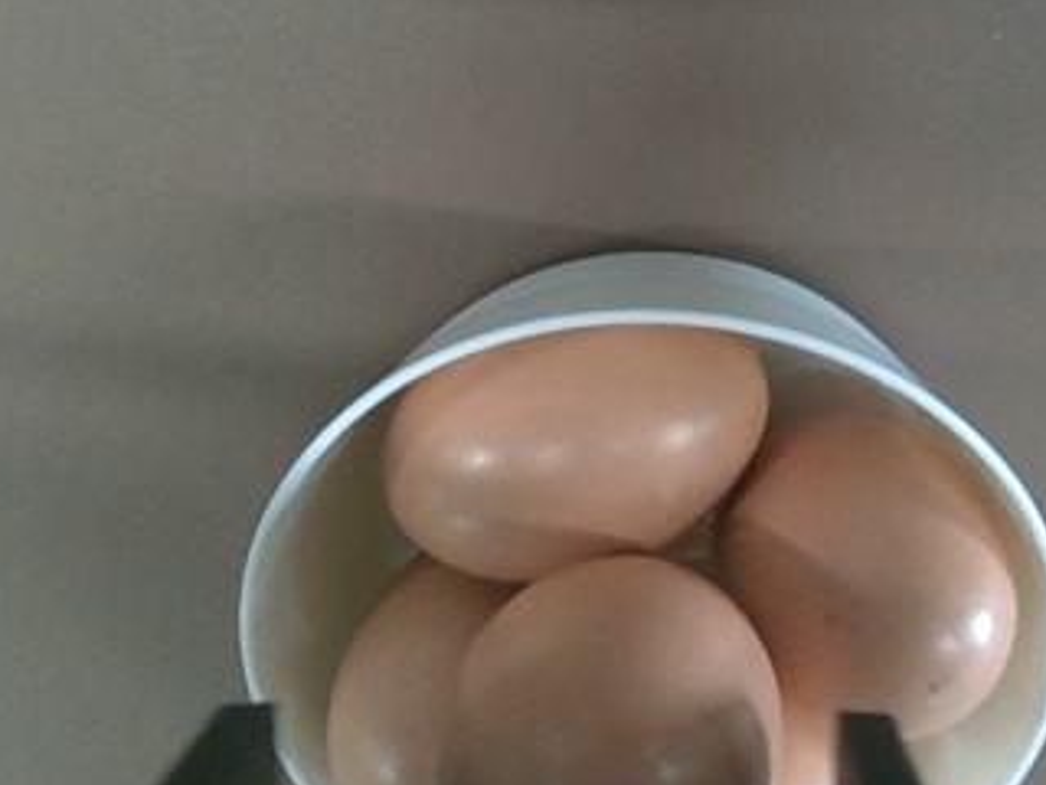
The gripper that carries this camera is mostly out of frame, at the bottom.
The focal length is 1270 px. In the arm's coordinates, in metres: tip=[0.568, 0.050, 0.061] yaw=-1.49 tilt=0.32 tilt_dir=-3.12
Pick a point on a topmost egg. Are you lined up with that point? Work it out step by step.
Topmost egg: pixel (609, 776)
Going straight down, the gripper lands at: (565, 766)
Gap right in the picture ≈ 0.006 m
Gap up in the picture ≈ 0.010 m
Picture right, in the arm's axes = (cos(yaw), sin(yaw)) = (cos(-1.49), sin(-1.49)) = (0.081, -0.997)
Picture up, in the arm's axes = (-sin(yaw), cos(yaw)) = (0.997, 0.081)
Move = gap right * picture right + gap up * picture up = 0.006 * (0.081, -0.997) + 0.010 * (0.997, 0.081) = (0.010, -0.005) m
Target = tip + move = (0.568, 0.050) + (0.010, -0.005) = (0.578, 0.045) m
Length of the move = sqrt(0.010^2 + (-0.005)^2) = 0.011 m
Lined up (within 0.02 m)? 0.011 < 0.02, so yes
